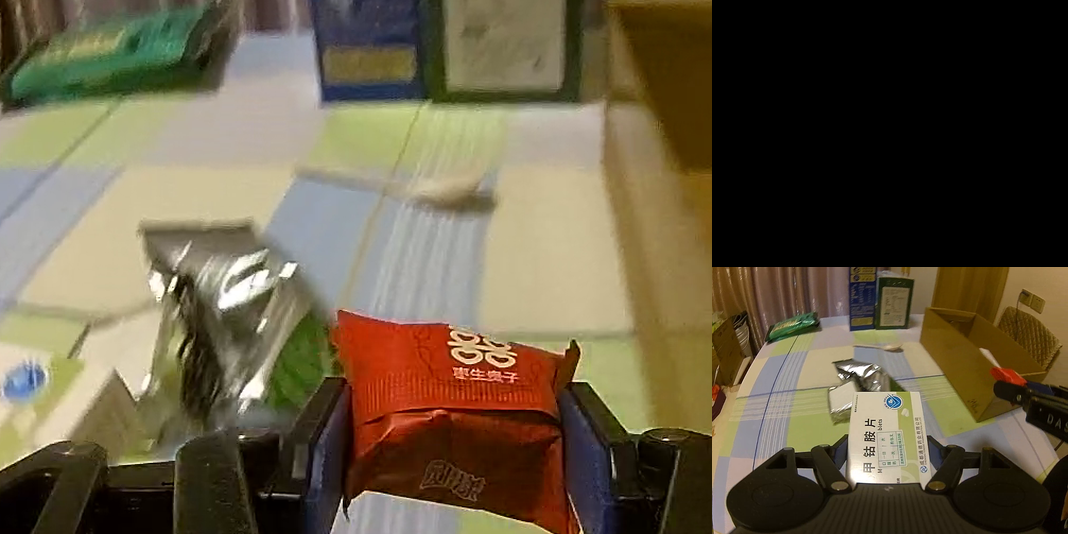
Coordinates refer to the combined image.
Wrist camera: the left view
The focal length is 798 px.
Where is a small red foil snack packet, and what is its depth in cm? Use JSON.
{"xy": [458, 421], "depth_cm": 12.9}
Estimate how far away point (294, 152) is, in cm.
60.4
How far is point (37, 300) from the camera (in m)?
0.455
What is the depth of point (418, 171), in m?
0.572
